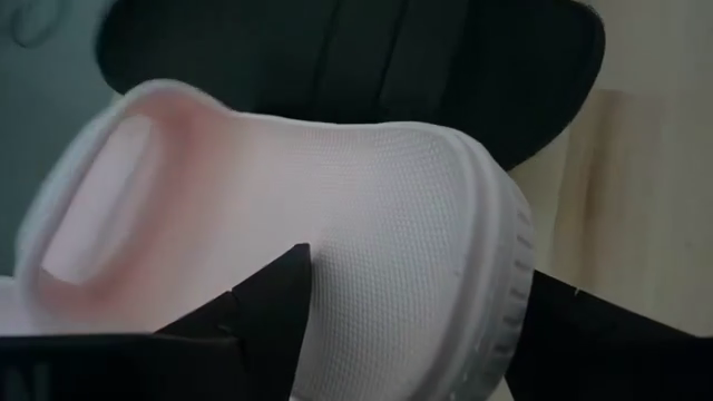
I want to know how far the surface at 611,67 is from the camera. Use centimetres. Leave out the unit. 21.7
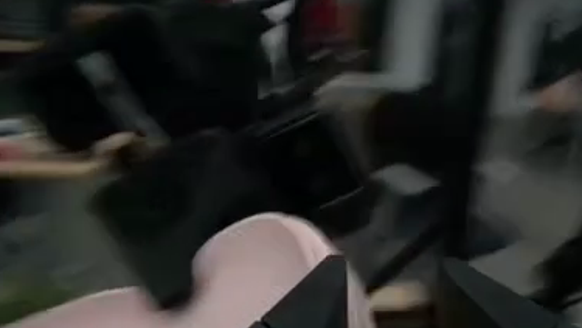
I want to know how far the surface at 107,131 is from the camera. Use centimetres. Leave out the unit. 22.0
